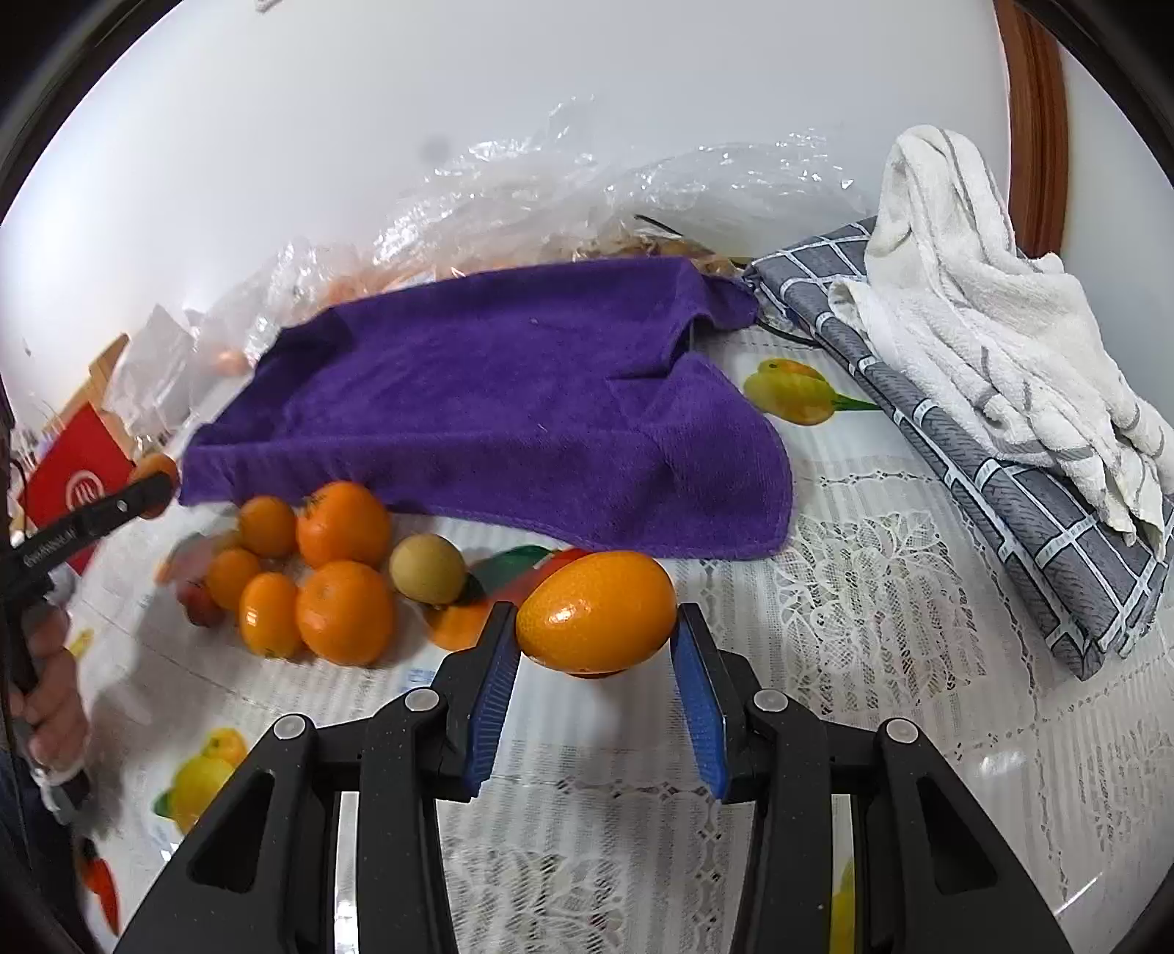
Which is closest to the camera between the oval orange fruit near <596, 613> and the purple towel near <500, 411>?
The oval orange fruit sits closer.
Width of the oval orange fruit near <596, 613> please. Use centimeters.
The oval orange fruit near <596, 613>: about 4.0cm.
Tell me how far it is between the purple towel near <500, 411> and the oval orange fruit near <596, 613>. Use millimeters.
~160mm
